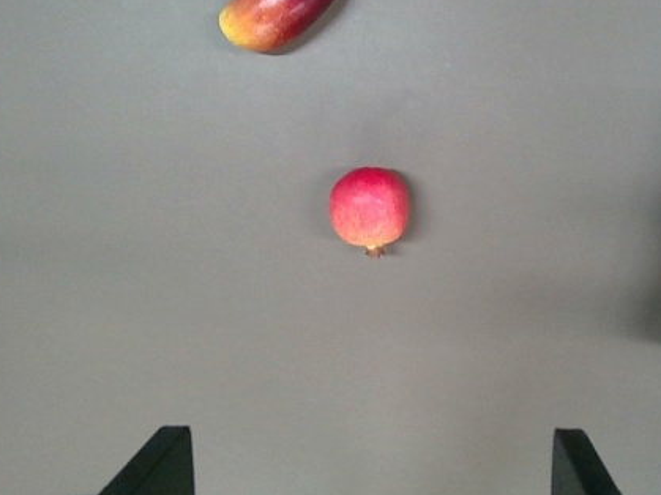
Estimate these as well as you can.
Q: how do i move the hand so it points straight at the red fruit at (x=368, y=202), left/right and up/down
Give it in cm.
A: 2.9 centimetres to the left / 5.1 centimetres up
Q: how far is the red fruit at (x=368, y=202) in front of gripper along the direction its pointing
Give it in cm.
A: 40.8 centimetres
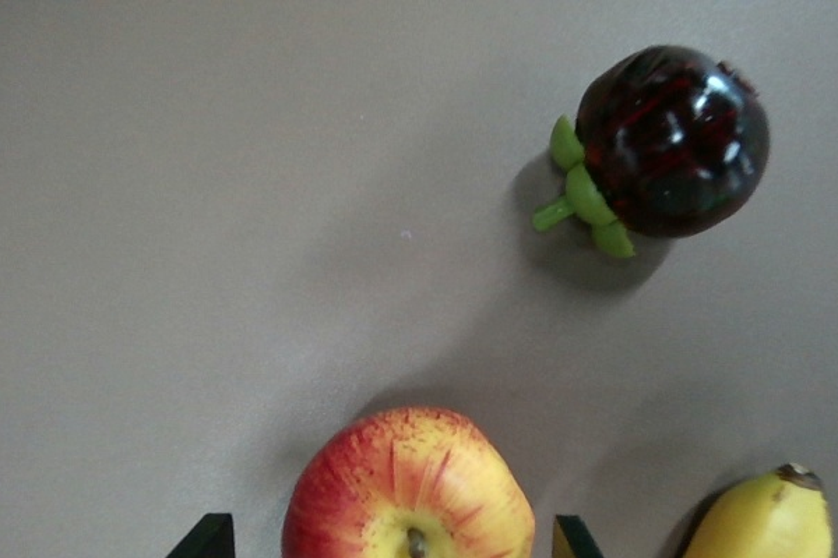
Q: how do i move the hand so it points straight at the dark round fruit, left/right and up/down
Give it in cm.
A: 8.2 centimetres to the right / 12.7 centimetres up
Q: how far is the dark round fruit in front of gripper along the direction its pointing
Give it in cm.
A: 0.7 centimetres
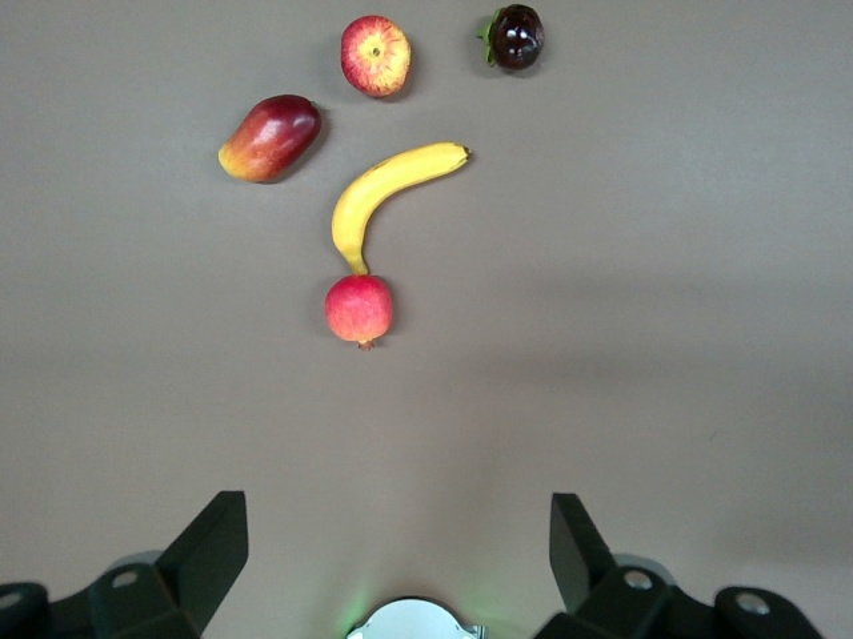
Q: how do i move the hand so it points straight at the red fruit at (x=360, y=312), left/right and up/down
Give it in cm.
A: 6.8 centimetres to the left / 4.1 centimetres up
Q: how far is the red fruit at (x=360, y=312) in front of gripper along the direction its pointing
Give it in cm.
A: 41.3 centimetres
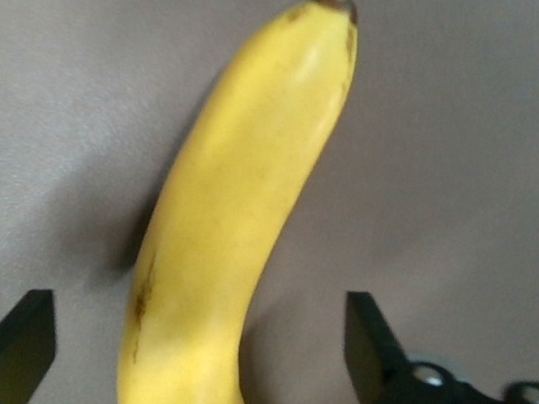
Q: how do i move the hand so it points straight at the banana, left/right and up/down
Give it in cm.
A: 2.0 centimetres to the right / 6.6 centimetres up
